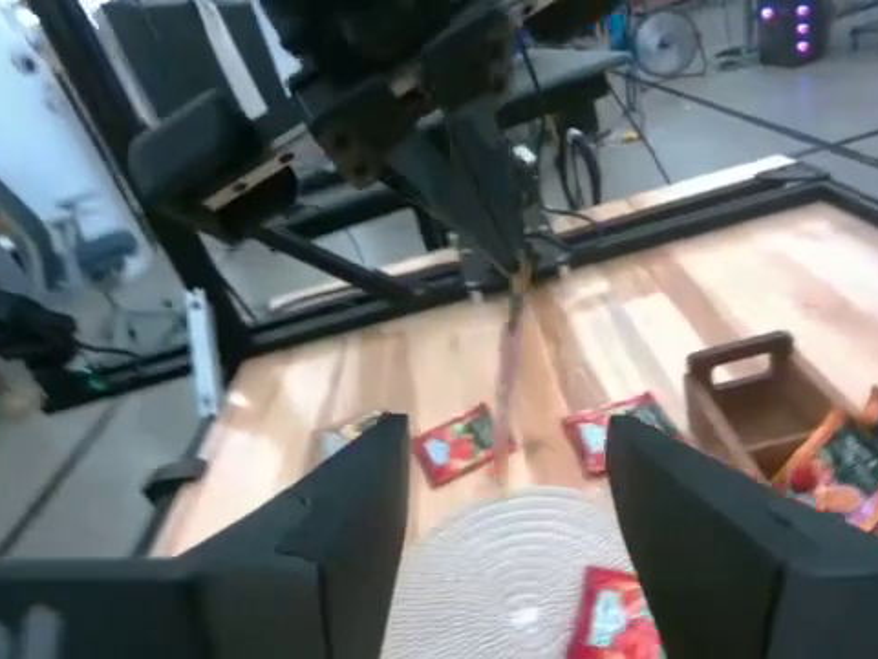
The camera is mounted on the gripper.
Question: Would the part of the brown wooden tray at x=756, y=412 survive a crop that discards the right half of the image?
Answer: no

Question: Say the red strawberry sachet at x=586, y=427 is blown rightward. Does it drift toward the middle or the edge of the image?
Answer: the edge

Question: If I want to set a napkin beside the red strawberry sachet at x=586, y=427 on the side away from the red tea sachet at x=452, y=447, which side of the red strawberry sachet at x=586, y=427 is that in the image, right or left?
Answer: right

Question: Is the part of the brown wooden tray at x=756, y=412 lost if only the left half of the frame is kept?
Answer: yes

